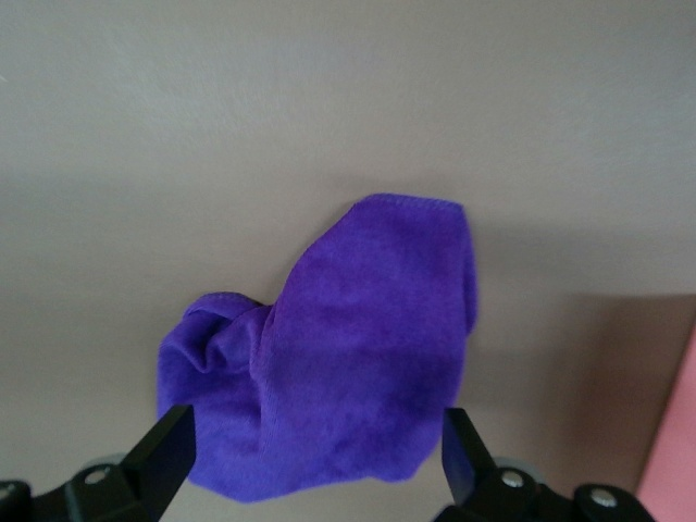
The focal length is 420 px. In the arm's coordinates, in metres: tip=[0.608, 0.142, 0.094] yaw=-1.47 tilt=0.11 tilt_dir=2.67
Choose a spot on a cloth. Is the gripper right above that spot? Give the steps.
Cloth: at (331, 347)
Where the gripper would land: (338, 340)
Error right in the image ~ -0.003 m
Error up in the image ~ -0.005 m
Image right, in the arm's axes = (cos(yaw), sin(yaw)) = (cos(-1.47), sin(-1.47)) = (0.101, -0.995)
Image up, in the arm's axes = (-sin(yaw), cos(yaw)) = (0.995, 0.101)
Move = error right * image right + error up * image up = -0.003 * (0.101, -0.995) + (-0.005) * (0.995, 0.101) = (-0.005, 0.002) m
Goal = tip + move = (0.608, 0.142) + (-0.005, 0.002) = (0.603, 0.144) m
Distance to move = sqrt((-0.005)**2 + 0.002**2) = 0.005 m
Lined up (within 0.02 m)? 0.005 < 0.02, so yes
